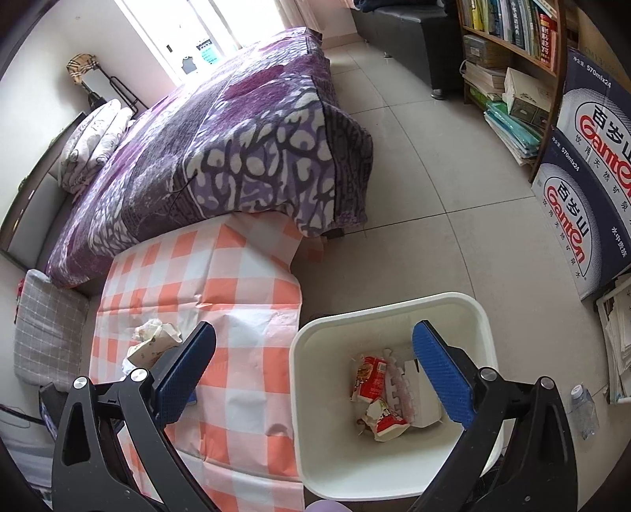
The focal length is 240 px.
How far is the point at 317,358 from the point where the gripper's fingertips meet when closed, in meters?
0.195

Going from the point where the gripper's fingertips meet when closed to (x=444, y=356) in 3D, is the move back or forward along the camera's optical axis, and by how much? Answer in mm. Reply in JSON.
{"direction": "back", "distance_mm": 49}

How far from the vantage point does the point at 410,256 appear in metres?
0.543

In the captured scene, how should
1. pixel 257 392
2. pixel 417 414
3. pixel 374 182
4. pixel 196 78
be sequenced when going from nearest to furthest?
pixel 257 392 → pixel 417 414 → pixel 374 182 → pixel 196 78

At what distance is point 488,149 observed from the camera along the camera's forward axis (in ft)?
1.947

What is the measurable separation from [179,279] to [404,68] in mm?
1474

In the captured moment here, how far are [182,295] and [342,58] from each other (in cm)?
181.7

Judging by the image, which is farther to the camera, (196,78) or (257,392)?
(196,78)

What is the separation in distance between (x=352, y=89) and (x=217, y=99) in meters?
0.769

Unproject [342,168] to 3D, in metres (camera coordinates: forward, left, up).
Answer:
(0.396, -0.046, 0.152)

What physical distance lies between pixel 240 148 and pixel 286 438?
42.9cm

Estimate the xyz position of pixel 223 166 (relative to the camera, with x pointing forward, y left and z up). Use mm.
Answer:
(388, 164, 162)

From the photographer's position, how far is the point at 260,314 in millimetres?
312

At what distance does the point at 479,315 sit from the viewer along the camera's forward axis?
0.211 m

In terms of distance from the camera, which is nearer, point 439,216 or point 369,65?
point 439,216

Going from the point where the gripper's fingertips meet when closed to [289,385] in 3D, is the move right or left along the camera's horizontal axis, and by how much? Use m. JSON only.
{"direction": "left", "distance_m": 0.031}

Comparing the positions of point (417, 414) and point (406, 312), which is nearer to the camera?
point (406, 312)

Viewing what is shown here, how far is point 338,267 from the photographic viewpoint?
593 millimetres

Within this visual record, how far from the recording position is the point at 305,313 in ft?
1.855

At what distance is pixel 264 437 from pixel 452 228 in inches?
22.99

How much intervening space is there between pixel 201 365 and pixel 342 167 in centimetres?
37.6

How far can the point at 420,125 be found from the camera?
736 mm

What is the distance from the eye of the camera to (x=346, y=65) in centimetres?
121.5

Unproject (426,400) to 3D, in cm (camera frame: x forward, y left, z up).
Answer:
(33.7, -19.2, -24.9)

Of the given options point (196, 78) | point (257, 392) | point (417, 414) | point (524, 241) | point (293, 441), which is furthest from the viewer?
point (196, 78)

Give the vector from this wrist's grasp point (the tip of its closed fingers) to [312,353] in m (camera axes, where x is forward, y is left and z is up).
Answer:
(0.157, 0.006, -0.084)

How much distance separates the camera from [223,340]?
0.298m
